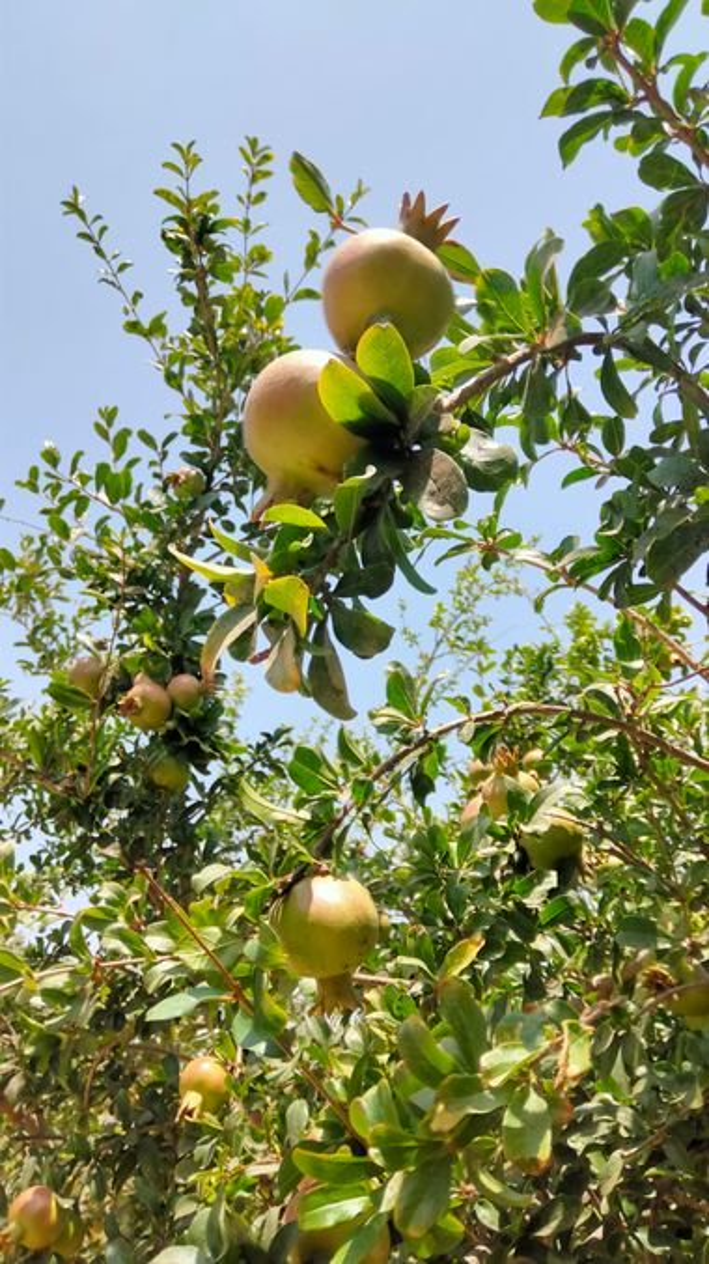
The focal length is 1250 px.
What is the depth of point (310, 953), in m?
0.749
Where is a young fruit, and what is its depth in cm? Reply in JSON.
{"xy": [295, 430], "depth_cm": 66.2}
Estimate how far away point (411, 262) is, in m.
0.705
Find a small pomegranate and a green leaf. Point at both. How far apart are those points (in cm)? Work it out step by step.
Small pomegranate: at (390, 280), depth ≈ 70.0 cm
Green leaf: at (329, 678), depth ≈ 66.2 cm
Difference across the image ≈ 22.4 cm
Depth difference = 70.0 - 66.2 = 3.8 cm
Total distance = sqrt(difference across the image^2 + depth difference^2) = sqrt(22.4^2 + 3.8^2) = 22.7 cm
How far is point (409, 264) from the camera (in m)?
0.704
